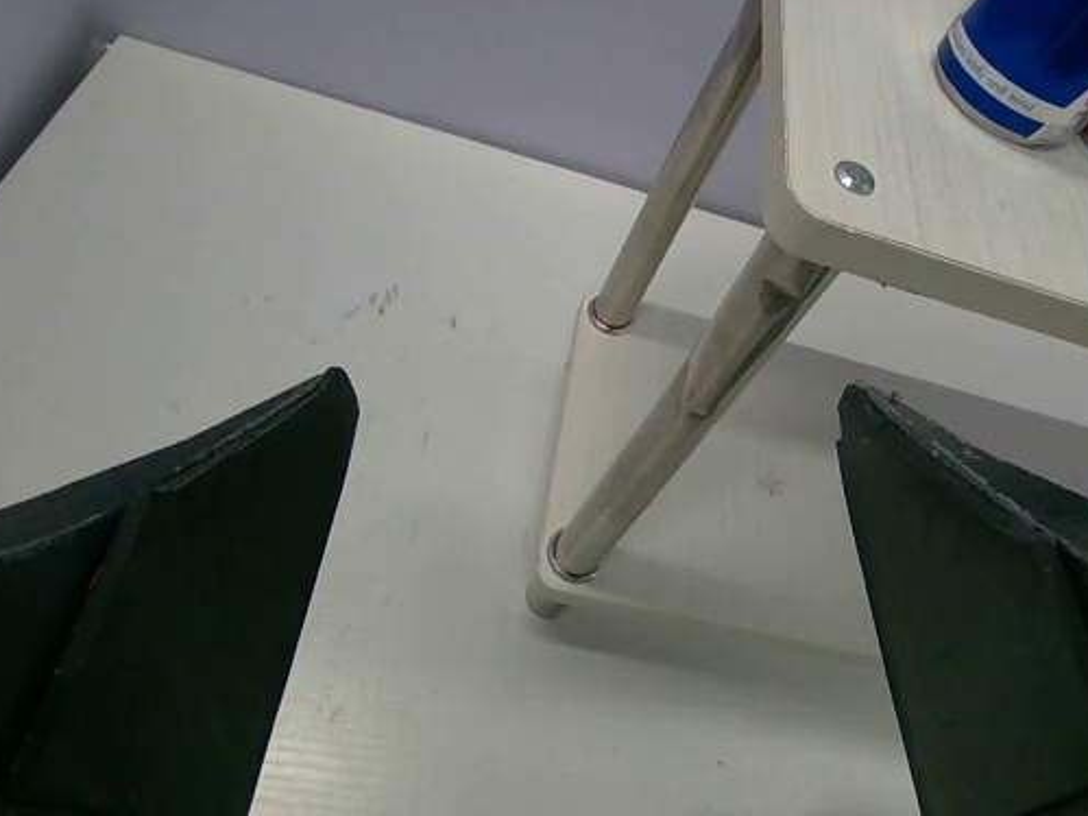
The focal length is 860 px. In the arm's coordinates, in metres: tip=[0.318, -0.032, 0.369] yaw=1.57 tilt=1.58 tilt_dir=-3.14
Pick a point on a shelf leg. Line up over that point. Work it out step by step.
Shelf leg: at (777, 286)
Spot straight below the gripper: (378, 780)
Offset right in the picture ~ 0.069 m
Offset up in the picture ~ 0.084 m
Picture right, in the arm's axes = (cos(yaw), sin(yaw)) = (cos(1.57), sin(1.57)) = (0.001, 1.000)
Picture up, in the arm's axes = (-sin(yaw), cos(yaw)) = (-1.000, 0.001)
Move = offset right * picture right + offset up * picture up = 0.069 * (0.001, 1.000) + 0.084 * (-1.000, 0.001) = (-0.084, 0.069) m
New position = tip + move = (0.318, -0.032) + (-0.084, 0.069) = (0.234, 0.037) m
Distance to move = sqrt((-0.084)**2 + 0.069**2) = 0.109 m
Already lined up (within 0.02 m)? 0.109 >= 0.02, so no
